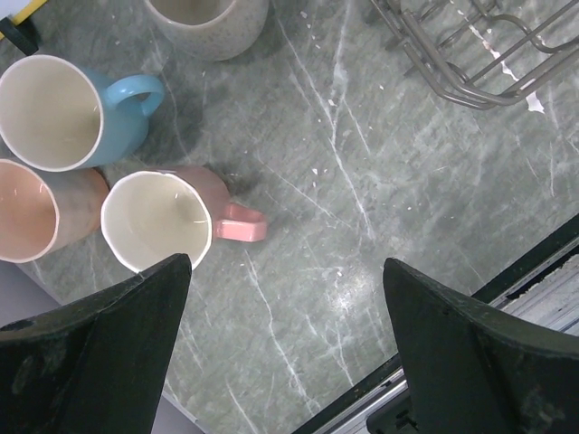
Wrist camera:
In a left-right flipped copy of this picture, which side would the light blue cup located at (69, 117) be on relative to the pale pink cup located at (159, 212), right or left?
Right
Splitting the photo down the middle, which half would be wrong to throw away if the pale pink cup located at (159, 212) is needed, right or left?
Left
Turn this photo upside down. Is the light blue cup located at (69, 117) then to the left or right of the gripper?
Right
